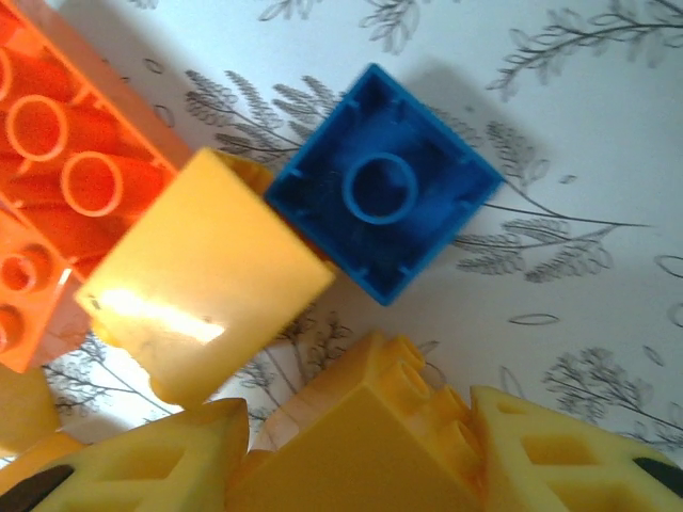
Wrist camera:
[request] In this picture, how far from the camera is the point at (x=153, y=475)? (Unit: cm)
[reply] Around 7.1 centimeters
[request] What's the z-distance of the point at (x=345, y=248) from the camera? (Unit: cm)
[reply] Around 8.5 centimeters
[request] Find the distance between the point at (x=639, y=419) and the camera. (Unit: cm)
[reply] Around 9.8 centimeters
[request] Compute the depth of the point at (x=200, y=438) in camera coordinates. (Unit: cm)
[reply] Around 7.1 centimeters
[request] What's the distance from my viewpoint to the point at (x=504, y=257)? (Unit: cm)
[reply] Around 9.7 centimeters
[request] how about the point at (x=240, y=213), is it farther than 16 centimeters from the camera
Return a boolean.
[reply] False
